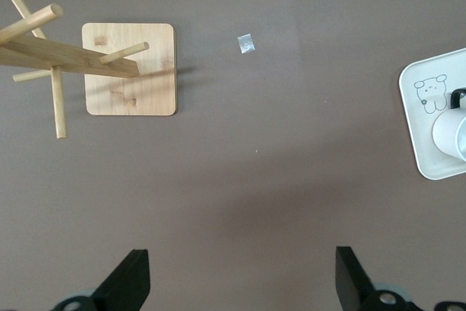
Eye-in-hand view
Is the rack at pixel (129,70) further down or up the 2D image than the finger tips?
up

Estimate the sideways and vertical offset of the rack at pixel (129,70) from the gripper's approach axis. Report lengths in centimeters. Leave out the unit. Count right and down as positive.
[-21.1, -13.6]

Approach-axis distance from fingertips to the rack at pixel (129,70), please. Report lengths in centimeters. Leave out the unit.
36.6

